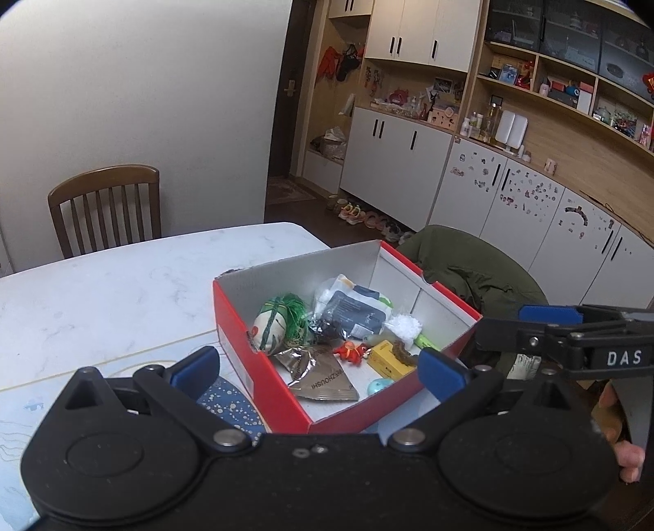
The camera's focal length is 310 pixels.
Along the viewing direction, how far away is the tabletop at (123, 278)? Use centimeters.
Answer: 46.9 cm
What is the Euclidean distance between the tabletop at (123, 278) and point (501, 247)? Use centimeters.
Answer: 195.3 cm
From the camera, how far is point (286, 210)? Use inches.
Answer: 103.4 in
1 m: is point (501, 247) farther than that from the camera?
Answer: yep
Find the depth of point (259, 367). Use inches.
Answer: 10.9 in
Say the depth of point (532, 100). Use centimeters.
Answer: 139.5 cm
